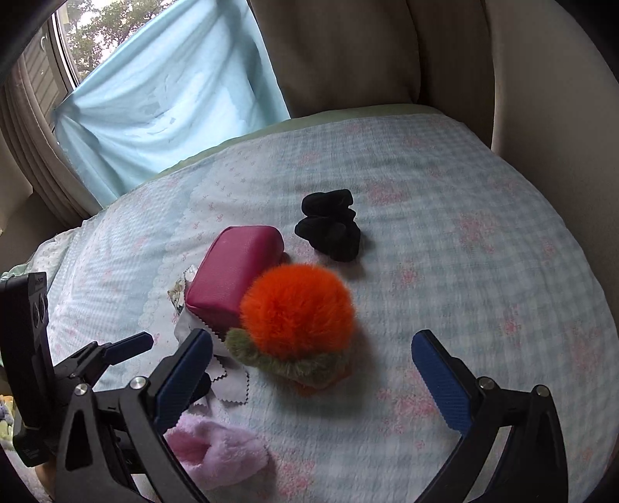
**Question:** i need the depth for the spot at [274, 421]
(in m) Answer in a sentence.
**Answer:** The spot at [274, 421] is at a depth of 0.142 metres.

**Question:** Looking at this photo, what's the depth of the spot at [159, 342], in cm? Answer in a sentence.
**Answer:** The spot at [159, 342] appears at a camera distance of 22.0 centimetres.

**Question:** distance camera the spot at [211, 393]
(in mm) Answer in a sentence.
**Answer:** The spot at [211, 393] sits 168 millimetres from the camera.

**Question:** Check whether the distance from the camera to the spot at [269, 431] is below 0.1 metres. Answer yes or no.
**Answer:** No

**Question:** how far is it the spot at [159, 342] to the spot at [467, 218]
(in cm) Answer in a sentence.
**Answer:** The actual distance between the spot at [159, 342] and the spot at [467, 218] is close to 35.2 centimetres.

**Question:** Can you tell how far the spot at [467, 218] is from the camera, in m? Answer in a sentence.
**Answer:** In this image, the depth of the spot at [467, 218] is roughly 0.192 metres.

